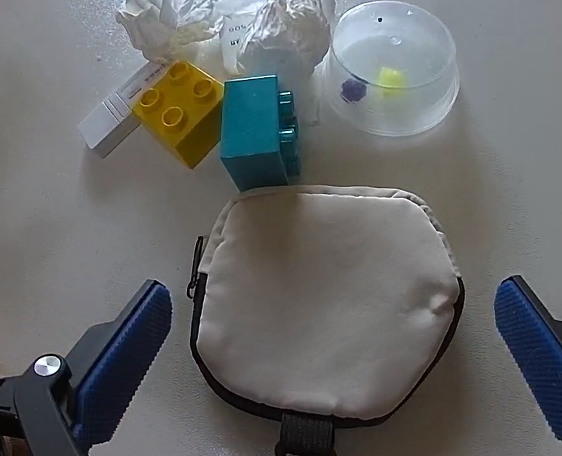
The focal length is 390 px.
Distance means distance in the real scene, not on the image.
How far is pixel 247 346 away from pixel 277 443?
3.3 cm

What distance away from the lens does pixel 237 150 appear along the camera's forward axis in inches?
4.74

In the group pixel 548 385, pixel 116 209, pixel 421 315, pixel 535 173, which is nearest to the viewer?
pixel 548 385

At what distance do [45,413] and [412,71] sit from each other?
6.04 inches

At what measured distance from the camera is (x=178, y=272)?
0.144m

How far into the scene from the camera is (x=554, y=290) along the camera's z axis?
12.0 centimetres

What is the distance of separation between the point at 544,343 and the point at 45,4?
34.0cm

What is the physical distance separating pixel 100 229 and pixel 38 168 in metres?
0.056

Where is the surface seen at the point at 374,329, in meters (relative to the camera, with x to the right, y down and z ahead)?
(0.027, 0.031, 0.111)

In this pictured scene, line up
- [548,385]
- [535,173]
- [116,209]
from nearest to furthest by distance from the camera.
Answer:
[548,385], [535,173], [116,209]

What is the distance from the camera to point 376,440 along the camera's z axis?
0.116 metres

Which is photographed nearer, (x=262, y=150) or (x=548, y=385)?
(x=548, y=385)

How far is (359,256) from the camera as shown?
11.8 centimetres

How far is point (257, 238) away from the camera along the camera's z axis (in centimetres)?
12.5

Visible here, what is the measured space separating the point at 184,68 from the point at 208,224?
0.064 metres

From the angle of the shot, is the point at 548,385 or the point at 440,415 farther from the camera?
the point at 440,415

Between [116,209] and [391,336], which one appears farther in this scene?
[116,209]

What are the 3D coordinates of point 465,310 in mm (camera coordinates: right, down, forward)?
(63, 31, 125)

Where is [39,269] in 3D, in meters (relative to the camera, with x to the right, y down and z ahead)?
(-0.109, 0.022, 0.154)

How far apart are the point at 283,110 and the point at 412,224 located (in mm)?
57

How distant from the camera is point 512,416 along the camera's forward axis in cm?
11.0

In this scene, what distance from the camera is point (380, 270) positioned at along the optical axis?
0.116 m

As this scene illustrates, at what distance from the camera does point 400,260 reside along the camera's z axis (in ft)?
0.378
